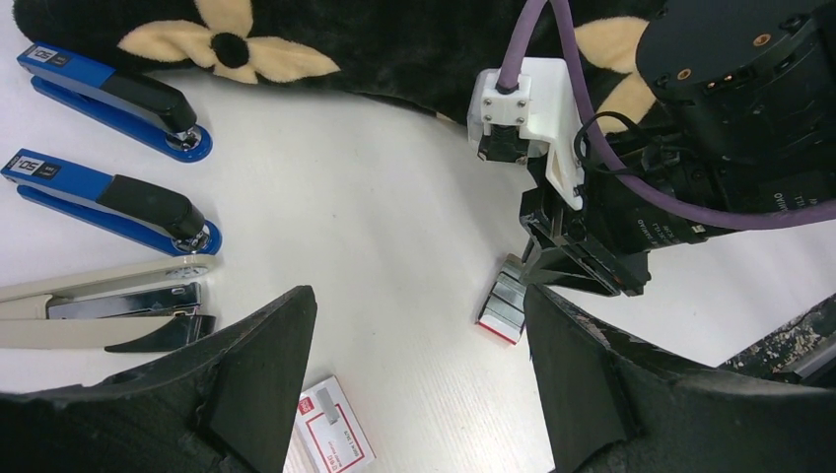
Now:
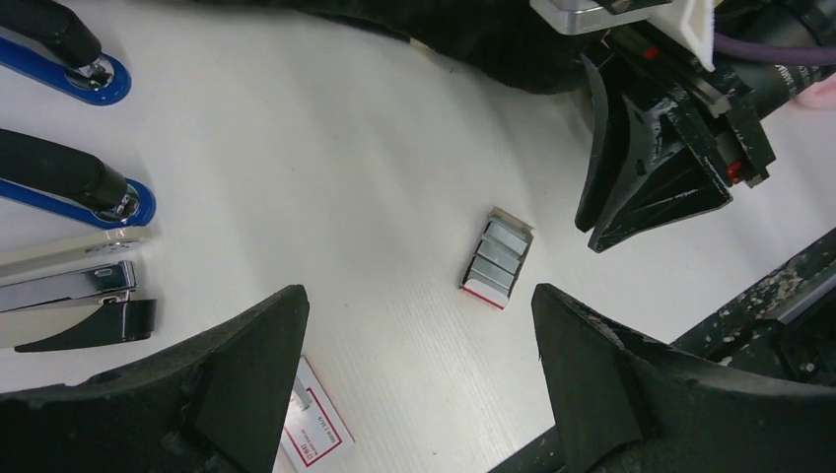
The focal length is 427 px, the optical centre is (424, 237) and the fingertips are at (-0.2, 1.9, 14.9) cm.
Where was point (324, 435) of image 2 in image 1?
[349, 448]
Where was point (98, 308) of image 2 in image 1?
[170, 320]
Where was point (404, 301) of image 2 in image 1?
[426, 332]
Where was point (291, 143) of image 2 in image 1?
[334, 195]
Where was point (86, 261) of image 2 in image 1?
[165, 282]
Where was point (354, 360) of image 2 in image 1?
[379, 383]
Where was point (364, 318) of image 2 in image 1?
[389, 346]
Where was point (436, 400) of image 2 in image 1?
[452, 426]
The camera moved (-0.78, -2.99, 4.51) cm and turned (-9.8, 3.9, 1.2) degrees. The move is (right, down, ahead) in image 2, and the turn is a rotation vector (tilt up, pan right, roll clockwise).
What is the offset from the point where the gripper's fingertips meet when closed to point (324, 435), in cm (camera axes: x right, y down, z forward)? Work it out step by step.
Same point in image 1: (349, 448)
Lens distortion: small
Corrected for the turn = (349, 448) rotated by (9.8, -3.9, -1.2) degrees = (328, 367)
Disparity in y = 367 − 435 = -68 px
Pixels from centre = 367 − 237 = 130 px
Depth = (focal length × move down − pixels from centre × move ahead) / disparity = (427 × (-2.99) − 130 × 4.51) / (-68) = (-1276.73 − 586.3) / (-68) = -1863.03 / (-68) = 27.4 cm
Right of the camera = (x − centre x) × depth / focal length = (324 − 424) × 27.4 / 427 = -6.4 cm
Down from the camera = (y − centre y) × depth / focal length = (435 − 237) × 27.4 / 427 = 12.7 cm
Offset = (right, down, depth) − fingertips = (-6.4, 12.7, 27.4) − (-0.2, 1.9, 14.9) = (-6.2, 10.8, 12.5) cm
Between the fingers? no
